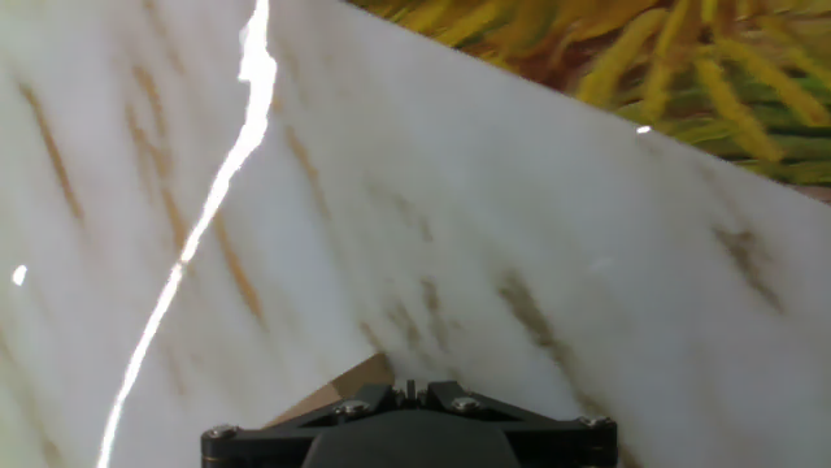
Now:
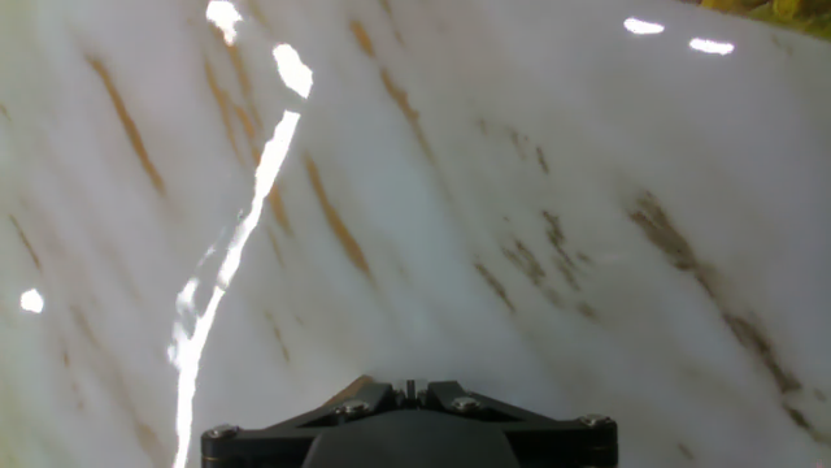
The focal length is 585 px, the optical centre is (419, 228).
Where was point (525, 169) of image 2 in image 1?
[410, 237]
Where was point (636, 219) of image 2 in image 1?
[504, 295]
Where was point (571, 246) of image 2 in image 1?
[446, 314]
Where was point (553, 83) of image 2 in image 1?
[441, 159]
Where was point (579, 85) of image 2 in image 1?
[464, 163]
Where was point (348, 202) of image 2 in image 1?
[248, 251]
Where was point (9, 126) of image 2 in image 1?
out of view
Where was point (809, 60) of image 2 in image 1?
[671, 161]
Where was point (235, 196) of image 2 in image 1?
[146, 235]
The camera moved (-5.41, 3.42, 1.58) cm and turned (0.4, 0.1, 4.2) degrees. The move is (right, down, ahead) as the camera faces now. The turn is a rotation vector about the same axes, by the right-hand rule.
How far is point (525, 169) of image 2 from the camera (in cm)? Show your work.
In image 1: (410, 237)
Lens distortion: small
Without the rotation = (410, 237) rotated by (-0.4, -0.1, -4.2) degrees = (410, 242)
Disparity in x = 410 - 525 = -115 px
Pixels from centre = 410 - 419 = -9 px
Depth = (focal length * move right - pixels from centre * move ahead) / disparity = (585 * (-5.41) - (-9) * 1.58) / (-115) = (-3164.85 - (-14.22)) / (-115) = -3150.63 / (-115) = 27.4 cm
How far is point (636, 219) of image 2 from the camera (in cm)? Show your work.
In image 1: (504, 295)
Lens distortion: small
Without the rotation = (504, 295) rotated by (-0.4, -0.1, -4.2) degrees = (508, 293)
Disparity in x = 508 - 636 = -128 px
Pixels from centre = 508 - 419 = 89 px
Depth = (focal length * move right - pixels from centre * move ahead) / disparity = (585 * (-5.41) - 89 * 1.58) / (-128) = (-3164.85 - 140.62) / (-128) = -3305.47 / (-128) = 25.8 cm
